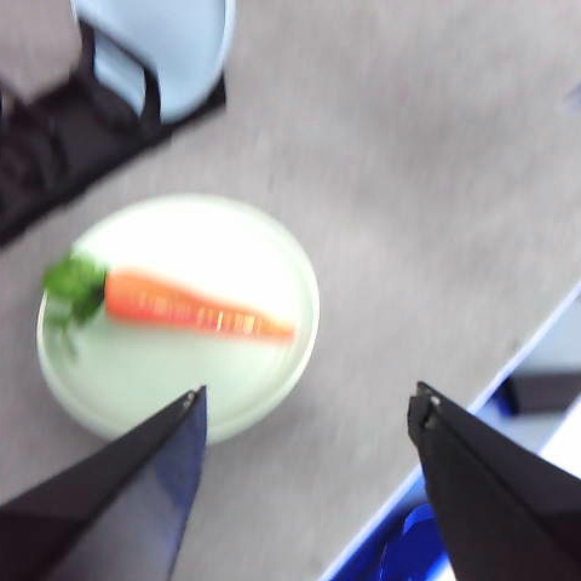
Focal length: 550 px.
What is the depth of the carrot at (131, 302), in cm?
39.3
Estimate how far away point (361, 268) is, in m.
0.455
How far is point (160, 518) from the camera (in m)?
0.101
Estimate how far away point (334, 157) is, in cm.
51.1
